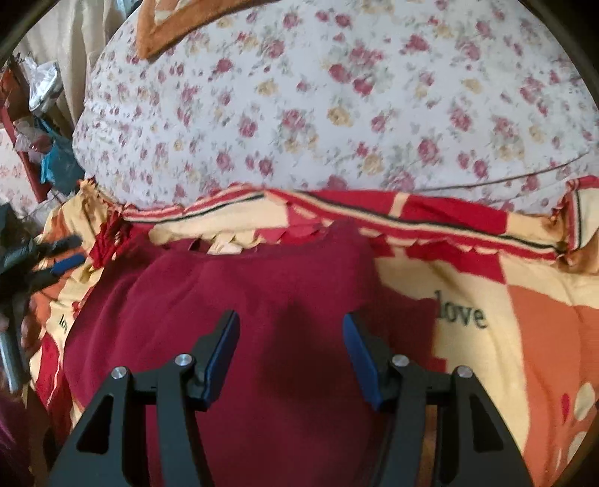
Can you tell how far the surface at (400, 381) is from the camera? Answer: Around 2.6 inches.
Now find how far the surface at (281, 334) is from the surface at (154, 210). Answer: Around 15.0 inches.
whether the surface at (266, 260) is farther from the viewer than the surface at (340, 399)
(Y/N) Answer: Y.
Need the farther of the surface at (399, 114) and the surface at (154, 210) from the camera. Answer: The surface at (154, 210).
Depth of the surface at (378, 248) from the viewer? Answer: Around 8.8 inches.
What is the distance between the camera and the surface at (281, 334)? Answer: Around 6.2 inches.
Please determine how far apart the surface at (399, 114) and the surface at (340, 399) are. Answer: Around 10.4 inches.
